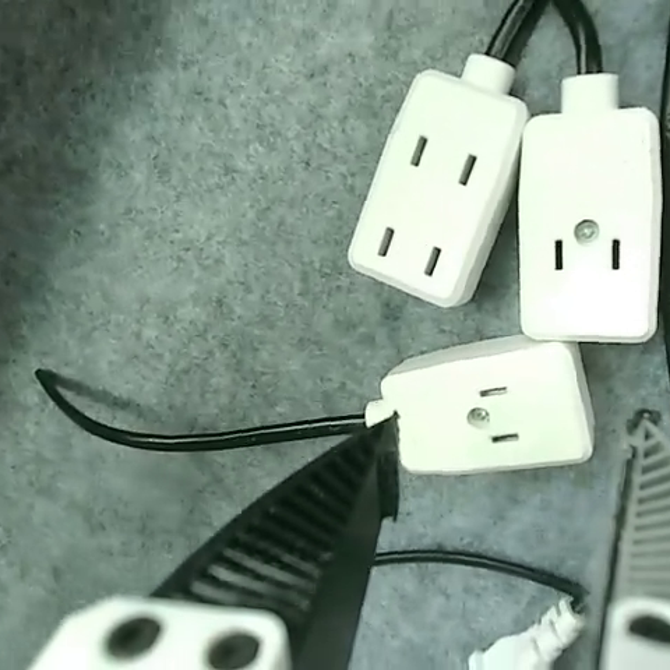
If a strip of tape covers one side edge of the picture far enough to hide the double socket at (434,187) but not the single socket at (589,222), which edge is it on: right or left?
Left
If an outpainting tool extended the scene outward past the single socket at (589,222), away from the double socket at (434,187), which border would grow, left or right?
Right
